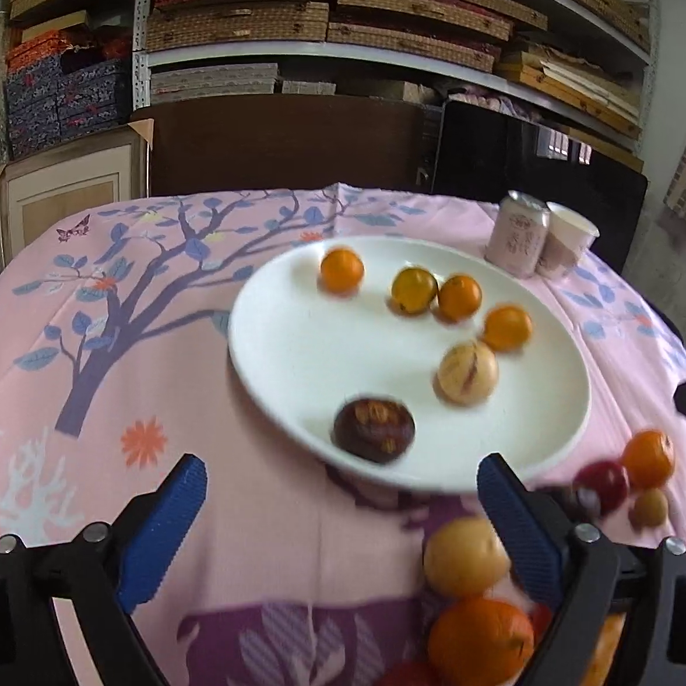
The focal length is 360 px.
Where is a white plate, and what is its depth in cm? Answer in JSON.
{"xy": [288, 351], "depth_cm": 24.1}
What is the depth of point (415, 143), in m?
0.947
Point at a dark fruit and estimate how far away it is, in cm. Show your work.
Position in the image: (374, 428)
Edge pixels: (338, 412), (410, 444)
Span in the image = √((410 − 338)² + (444 − 412)²) = 79 px
True span ≈ 3.9 cm
Depth = focal length × true span / span in the image = 360 × 3.9 / 79 = 17.8 cm
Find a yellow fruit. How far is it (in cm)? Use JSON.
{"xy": [464, 556], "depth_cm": 12.7}
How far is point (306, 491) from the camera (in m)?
0.177
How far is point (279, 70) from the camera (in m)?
0.835
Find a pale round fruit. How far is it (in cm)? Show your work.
Position in the image: (466, 370)
Edge pixels: (453, 405), (484, 343)
Span in the image = √((484 − 453)² + (405 − 343)²) = 69 px
True span ≈ 4.3 cm
Depth = focal length × true span / span in the image = 360 × 4.3 / 69 = 22.4 cm
